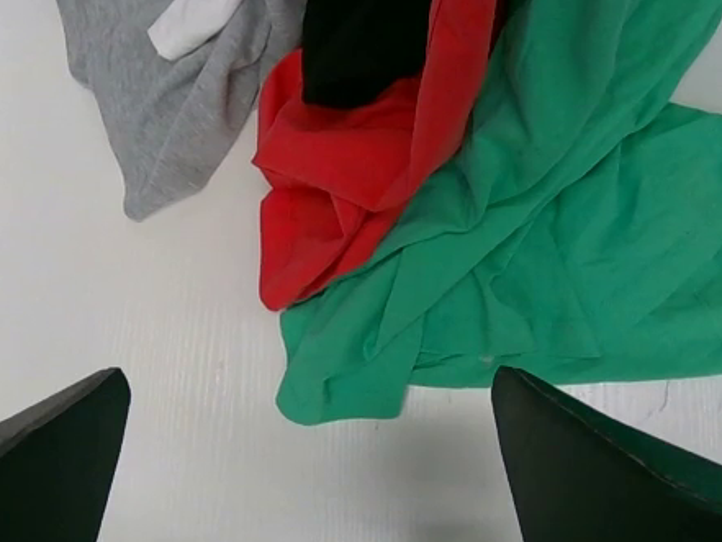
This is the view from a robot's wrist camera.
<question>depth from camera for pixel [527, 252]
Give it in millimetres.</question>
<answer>371 millimetres</answer>
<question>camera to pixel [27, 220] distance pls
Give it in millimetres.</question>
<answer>448 millimetres</answer>
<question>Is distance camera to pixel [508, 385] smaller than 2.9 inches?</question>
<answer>No</answer>
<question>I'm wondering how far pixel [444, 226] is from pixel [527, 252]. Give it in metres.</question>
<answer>0.055 metres</answer>
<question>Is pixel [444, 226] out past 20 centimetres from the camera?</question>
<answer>Yes</answer>
